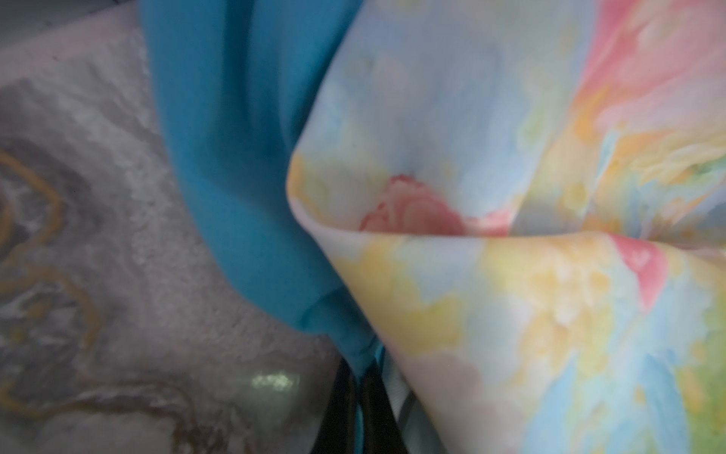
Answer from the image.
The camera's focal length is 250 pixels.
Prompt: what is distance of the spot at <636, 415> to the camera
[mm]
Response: ~68 millimeters

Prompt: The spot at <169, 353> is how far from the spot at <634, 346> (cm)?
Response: ~11.8 centimeters

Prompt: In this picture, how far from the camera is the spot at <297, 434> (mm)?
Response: ~85 millimeters

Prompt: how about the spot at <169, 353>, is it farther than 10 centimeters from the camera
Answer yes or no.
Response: no

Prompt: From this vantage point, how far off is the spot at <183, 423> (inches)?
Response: ~2.5 inches

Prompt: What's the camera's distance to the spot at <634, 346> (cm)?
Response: ~6.6 centimeters

